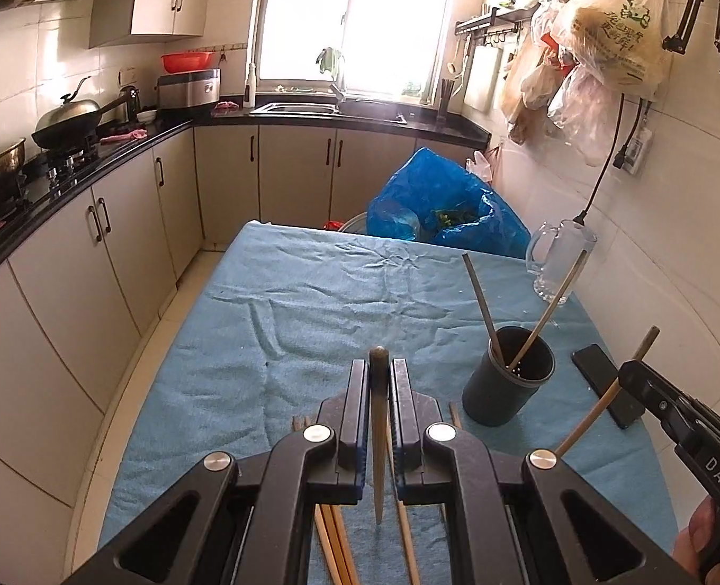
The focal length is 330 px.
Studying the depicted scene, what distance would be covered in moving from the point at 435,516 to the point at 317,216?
151.0 cm

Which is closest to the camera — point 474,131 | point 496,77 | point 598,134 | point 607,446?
point 607,446

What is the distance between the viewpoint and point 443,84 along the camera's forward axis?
1.542 m

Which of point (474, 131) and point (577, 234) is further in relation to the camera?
point (474, 131)

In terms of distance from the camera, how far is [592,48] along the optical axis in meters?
0.372

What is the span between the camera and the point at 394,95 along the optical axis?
1.734m

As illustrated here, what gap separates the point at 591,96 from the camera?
0.527 meters

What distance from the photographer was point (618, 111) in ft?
1.606

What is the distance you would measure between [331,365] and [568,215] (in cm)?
78.2

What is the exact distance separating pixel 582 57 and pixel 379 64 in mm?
1548

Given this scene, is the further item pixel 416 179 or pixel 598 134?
pixel 416 179

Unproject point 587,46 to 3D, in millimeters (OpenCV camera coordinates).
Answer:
(443, -488, 381)

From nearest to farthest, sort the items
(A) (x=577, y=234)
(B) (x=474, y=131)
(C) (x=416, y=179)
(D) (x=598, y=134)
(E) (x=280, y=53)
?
1. (A) (x=577, y=234)
2. (D) (x=598, y=134)
3. (C) (x=416, y=179)
4. (B) (x=474, y=131)
5. (E) (x=280, y=53)

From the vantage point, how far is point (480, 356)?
434mm

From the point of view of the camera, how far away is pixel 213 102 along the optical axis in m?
1.298

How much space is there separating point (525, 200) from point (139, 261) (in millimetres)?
1486

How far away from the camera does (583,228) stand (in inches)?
19.71

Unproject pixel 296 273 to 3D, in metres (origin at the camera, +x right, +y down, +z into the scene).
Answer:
(-0.105, -0.030, 0.530)

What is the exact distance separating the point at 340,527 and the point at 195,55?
2.066 meters

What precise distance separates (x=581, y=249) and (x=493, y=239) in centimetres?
25.1

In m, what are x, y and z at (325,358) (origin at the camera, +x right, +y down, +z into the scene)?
(-0.044, 0.083, 0.405)

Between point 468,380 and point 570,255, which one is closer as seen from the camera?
point 468,380

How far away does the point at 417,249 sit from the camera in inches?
24.92
